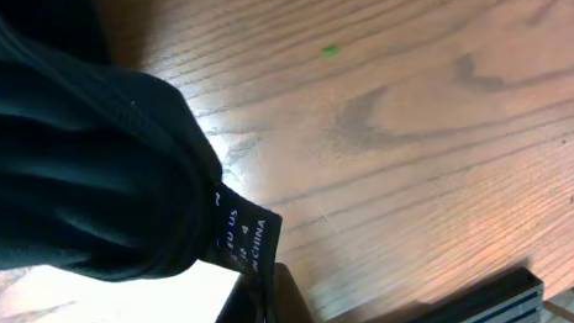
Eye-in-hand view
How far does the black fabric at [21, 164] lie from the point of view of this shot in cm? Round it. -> 16
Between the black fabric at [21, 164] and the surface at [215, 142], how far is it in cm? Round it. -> 9
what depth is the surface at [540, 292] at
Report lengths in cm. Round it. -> 34
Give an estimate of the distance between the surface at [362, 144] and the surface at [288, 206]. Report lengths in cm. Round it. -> 6
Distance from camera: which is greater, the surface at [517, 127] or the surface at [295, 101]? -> surface at [517, 127]
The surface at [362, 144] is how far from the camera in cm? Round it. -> 24
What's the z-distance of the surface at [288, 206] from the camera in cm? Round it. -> 25
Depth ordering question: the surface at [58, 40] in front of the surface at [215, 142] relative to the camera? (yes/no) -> Yes.
